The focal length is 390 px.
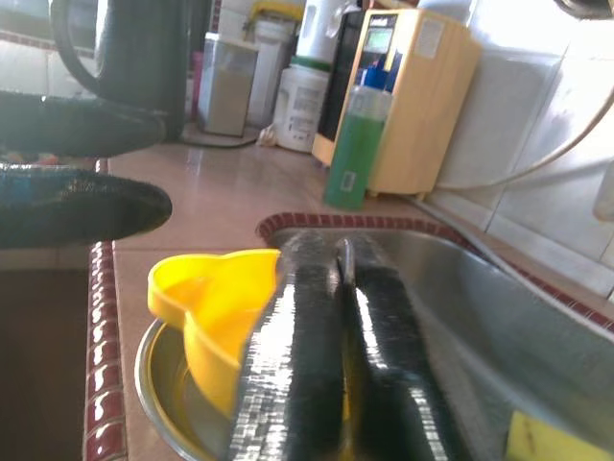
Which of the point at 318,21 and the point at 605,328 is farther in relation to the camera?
the point at 318,21

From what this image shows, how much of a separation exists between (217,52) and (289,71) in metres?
0.162

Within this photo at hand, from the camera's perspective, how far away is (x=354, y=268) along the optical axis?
77 mm

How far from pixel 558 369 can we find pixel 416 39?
0.474 m

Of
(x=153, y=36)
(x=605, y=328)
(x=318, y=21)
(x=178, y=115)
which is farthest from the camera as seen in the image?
(x=318, y=21)

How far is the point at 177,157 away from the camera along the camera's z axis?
639mm

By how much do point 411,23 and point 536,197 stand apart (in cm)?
31.8

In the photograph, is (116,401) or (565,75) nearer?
(116,401)

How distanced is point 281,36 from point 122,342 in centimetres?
95.7

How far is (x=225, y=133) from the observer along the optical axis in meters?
0.888

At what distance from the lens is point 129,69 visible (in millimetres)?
631

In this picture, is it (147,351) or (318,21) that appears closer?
(147,351)

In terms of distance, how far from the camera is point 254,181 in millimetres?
618

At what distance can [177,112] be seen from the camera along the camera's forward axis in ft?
2.271

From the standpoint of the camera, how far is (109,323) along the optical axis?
245mm

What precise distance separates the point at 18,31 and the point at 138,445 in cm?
107.1

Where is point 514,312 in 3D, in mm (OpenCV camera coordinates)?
(271, 115, 502)

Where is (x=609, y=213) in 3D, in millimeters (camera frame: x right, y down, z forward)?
(343, -12, 436)

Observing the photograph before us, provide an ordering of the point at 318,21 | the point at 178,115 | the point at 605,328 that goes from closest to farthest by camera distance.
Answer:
the point at 605,328
the point at 178,115
the point at 318,21

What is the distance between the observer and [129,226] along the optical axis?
141 millimetres

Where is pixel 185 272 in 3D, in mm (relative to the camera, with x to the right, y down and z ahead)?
(-68, 27, 214)

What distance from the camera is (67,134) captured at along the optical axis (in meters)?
0.178

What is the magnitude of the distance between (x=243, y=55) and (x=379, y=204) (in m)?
0.469
